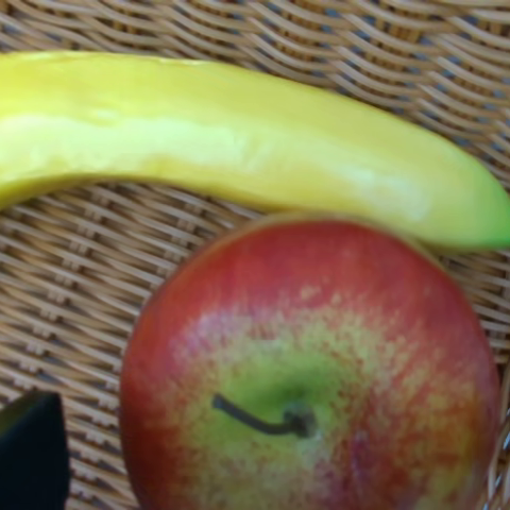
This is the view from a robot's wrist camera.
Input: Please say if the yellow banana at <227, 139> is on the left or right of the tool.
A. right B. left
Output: B
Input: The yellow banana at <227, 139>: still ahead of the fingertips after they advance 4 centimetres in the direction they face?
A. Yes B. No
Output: A
